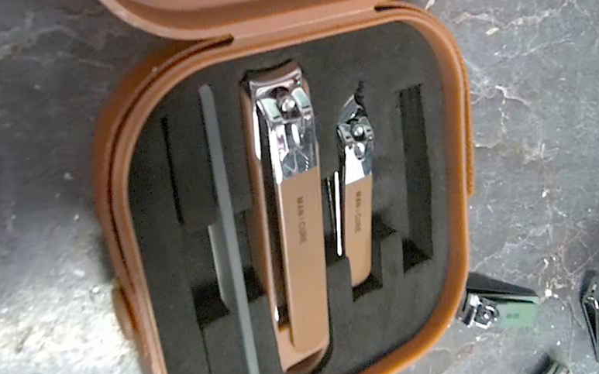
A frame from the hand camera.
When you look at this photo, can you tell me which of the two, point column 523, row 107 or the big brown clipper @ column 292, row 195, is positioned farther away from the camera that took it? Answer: Point column 523, row 107.
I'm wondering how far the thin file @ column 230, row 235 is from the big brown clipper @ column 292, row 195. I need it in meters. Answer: 0.018 meters.
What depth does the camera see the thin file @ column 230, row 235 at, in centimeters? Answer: 13.3 centimeters.
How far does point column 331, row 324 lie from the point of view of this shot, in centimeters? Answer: 16.1 centimeters.
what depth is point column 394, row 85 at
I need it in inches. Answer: 5.9 inches.
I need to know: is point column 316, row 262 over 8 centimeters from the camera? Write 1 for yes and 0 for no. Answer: 1
